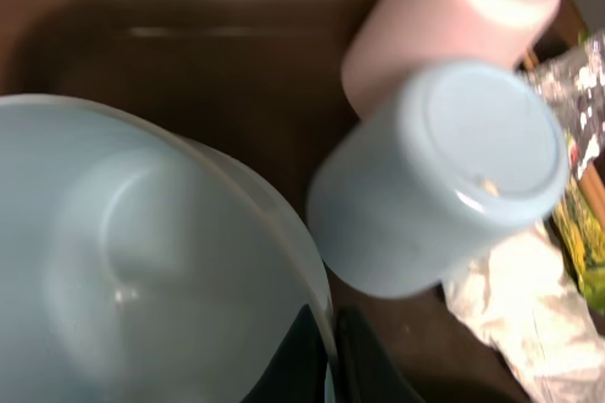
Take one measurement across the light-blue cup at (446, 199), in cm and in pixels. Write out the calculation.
Real size ≈ 5.9 cm
Edges: (383, 106), (483, 253)
Size in pixels = √((483 − 383)² + (253 − 106)²) = 178 px
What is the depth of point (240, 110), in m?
0.19
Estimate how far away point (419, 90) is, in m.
0.11
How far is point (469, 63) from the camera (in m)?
0.12
